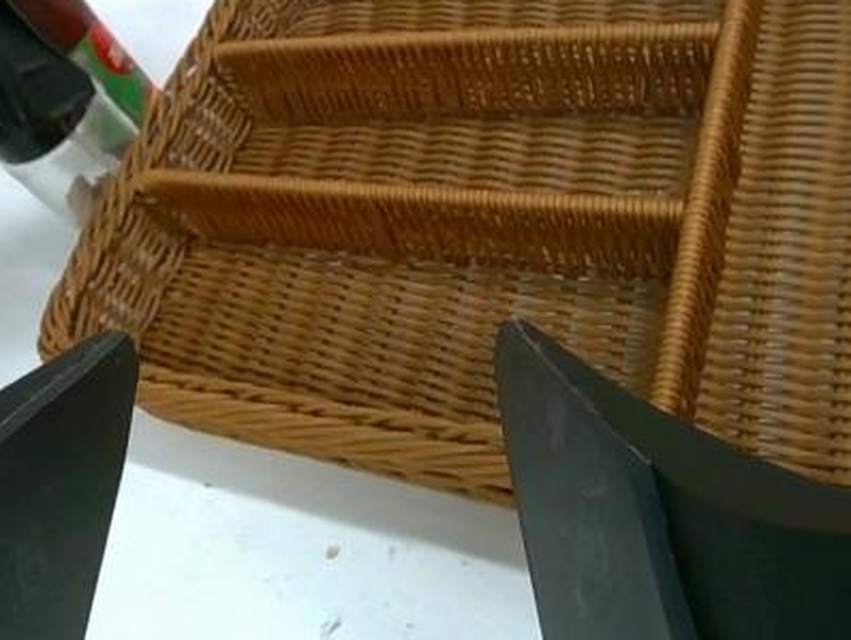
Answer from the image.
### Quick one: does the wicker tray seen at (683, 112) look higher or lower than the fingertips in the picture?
higher

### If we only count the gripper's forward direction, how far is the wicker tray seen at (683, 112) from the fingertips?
190 mm

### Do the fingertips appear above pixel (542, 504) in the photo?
yes

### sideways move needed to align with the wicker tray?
right: 153 mm

